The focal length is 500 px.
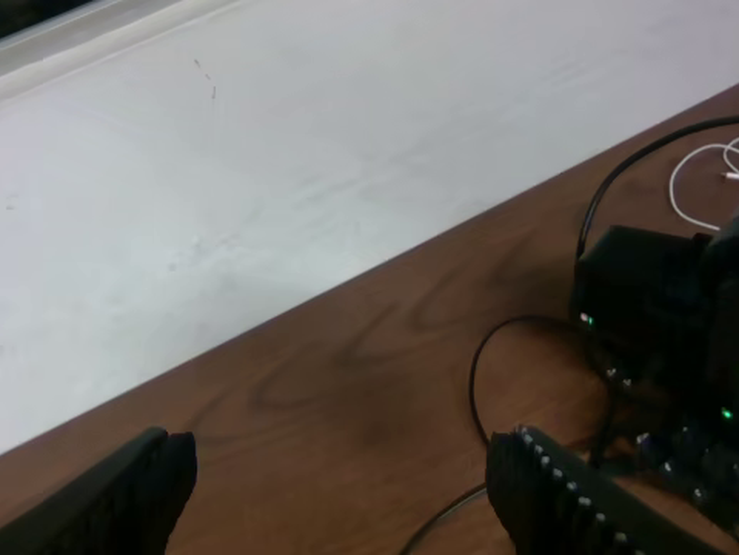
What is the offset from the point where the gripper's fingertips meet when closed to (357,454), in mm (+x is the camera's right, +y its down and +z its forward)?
(-6, 142, 404)

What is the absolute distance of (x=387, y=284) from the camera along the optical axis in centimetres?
63.4

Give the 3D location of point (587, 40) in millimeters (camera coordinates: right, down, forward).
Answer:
(245, -267, 575)

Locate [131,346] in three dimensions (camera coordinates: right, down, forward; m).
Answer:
(-0.275, 0.079, 0.562)

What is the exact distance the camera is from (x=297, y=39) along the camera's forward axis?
43.1cm

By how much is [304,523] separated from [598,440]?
0.923 feet

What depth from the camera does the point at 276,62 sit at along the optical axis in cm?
43.5

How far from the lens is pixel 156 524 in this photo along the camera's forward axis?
0.270 feet

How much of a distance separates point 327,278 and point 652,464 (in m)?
0.395

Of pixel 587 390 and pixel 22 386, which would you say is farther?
pixel 22 386

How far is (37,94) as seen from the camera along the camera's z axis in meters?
0.369

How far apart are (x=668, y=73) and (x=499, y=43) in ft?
0.964

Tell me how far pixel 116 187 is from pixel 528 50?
1.462 ft

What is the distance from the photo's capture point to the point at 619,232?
30.7 cm

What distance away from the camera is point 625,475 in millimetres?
442

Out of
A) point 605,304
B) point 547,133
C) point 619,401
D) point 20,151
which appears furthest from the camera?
point 547,133

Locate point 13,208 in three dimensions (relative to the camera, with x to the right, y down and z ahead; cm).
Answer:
(-30.7, -5.9, 41.1)

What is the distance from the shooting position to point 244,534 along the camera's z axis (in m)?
0.468

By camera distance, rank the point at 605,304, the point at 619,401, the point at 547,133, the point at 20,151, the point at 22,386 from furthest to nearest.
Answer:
the point at 547,133
the point at 22,386
the point at 619,401
the point at 20,151
the point at 605,304

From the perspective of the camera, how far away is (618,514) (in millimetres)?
67

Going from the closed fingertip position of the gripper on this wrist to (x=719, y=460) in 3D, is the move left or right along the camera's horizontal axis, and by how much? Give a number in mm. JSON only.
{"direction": "right", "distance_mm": 222}

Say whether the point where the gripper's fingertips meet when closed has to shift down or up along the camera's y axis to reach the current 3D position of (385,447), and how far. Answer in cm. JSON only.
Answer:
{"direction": "down", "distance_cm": 13.5}

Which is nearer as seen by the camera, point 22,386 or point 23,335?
point 23,335

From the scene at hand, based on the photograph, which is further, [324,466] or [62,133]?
[324,466]

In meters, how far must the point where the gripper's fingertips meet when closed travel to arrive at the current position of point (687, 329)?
0.255

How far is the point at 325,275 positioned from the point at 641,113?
1.583 feet

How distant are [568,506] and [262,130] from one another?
451 millimetres
